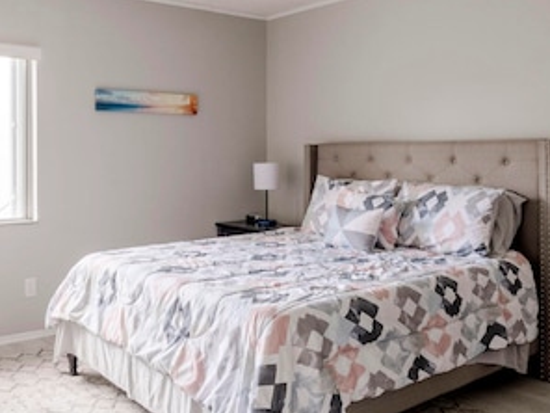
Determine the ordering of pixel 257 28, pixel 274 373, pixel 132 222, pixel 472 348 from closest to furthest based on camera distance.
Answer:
1. pixel 274 373
2. pixel 472 348
3. pixel 132 222
4. pixel 257 28

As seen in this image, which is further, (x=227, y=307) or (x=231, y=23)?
(x=231, y=23)

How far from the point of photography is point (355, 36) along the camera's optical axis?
4.43 metres

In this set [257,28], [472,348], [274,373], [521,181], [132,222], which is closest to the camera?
[274,373]

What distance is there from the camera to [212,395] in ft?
6.96

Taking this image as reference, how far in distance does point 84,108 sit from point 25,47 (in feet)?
1.91

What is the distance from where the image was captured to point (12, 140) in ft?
11.9

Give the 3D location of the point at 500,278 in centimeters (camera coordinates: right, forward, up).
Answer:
(109, 321, -35)

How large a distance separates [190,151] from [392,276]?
2.24 meters

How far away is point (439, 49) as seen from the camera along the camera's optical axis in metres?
4.00

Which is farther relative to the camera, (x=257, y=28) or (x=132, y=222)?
(x=257, y=28)

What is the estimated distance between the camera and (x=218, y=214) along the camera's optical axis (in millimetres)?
4799

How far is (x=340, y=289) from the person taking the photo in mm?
2511

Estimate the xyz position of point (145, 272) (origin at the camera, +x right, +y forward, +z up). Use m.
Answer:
(-0.61, 2.67, -0.31)

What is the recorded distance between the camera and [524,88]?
12.1ft

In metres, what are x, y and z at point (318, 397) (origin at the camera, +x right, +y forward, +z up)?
(0.13, 2.14, -0.66)

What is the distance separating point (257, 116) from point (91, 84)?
1.62 m

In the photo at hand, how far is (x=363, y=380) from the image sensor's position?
2.32 meters

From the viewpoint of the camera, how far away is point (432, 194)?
3.67m

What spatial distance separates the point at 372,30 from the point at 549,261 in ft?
6.33

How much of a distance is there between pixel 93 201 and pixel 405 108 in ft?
7.44

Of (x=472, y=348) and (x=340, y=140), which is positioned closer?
(x=472, y=348)

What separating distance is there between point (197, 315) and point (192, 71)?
2691mm
